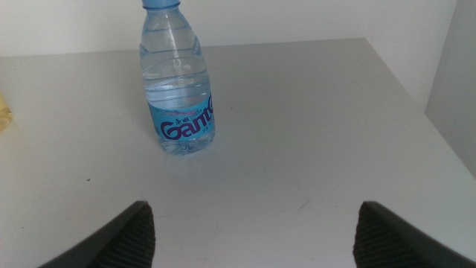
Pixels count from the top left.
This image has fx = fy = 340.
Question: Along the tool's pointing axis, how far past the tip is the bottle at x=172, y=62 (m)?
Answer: 0.215 metres.

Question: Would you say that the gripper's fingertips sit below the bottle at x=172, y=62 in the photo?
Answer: Yes.

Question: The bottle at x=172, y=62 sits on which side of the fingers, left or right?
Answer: Left.

